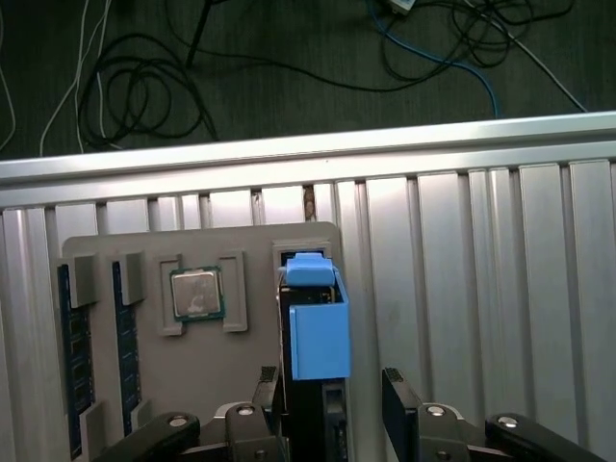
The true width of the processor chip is 35 mm.
